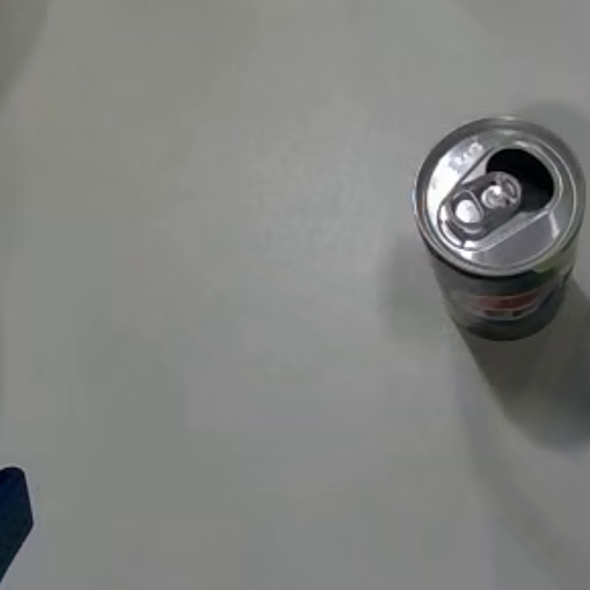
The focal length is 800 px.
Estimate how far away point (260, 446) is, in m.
0.344
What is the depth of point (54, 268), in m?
0.392
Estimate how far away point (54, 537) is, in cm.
35.1
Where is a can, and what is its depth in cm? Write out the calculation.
Location: (503, 221)
Endpoints: (419, 227), (578, 227)
Apparent size = 578 - 419 = 159 px
Actual size ≈ 4.8 cm
Depth = focal length × actual size / apparent size = 800 × 4.8 / 159 = 24.2 cm
